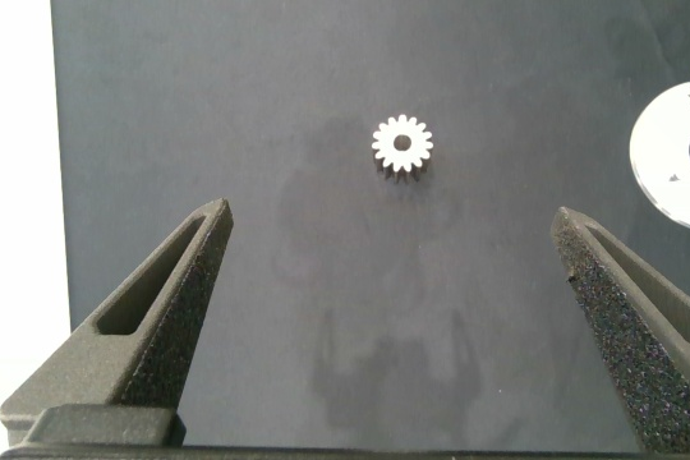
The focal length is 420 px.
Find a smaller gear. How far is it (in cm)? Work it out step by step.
Pixel: (401, 146)
Endpoints: (402, 115), (402, 176)
Span in pixels = 176 - 115 = 61 px
True span: about 5.2 cm
Distance = focal length * true span / span in pixels = 420 * 5.2 / 61 = 35.8 cm
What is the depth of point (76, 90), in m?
0.419
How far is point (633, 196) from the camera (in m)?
0.359
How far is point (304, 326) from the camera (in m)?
0.355
